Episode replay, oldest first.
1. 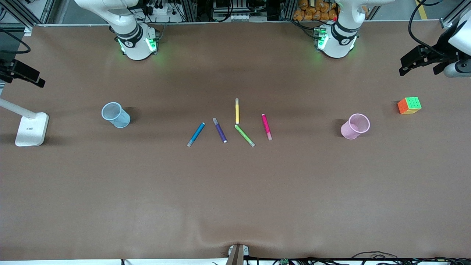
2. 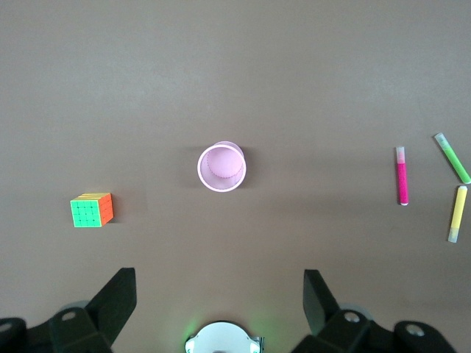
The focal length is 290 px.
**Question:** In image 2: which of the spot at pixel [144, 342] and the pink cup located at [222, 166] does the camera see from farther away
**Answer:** The spot at pixel [144, 342].

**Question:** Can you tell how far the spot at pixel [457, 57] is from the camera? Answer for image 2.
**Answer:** Roughly 56.7 centimeters.

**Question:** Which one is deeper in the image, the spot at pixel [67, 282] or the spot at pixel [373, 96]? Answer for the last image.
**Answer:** The spot at pixel [67, 282].

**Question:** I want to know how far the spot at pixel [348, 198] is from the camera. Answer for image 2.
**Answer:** Roughly 63.4 centimeters.

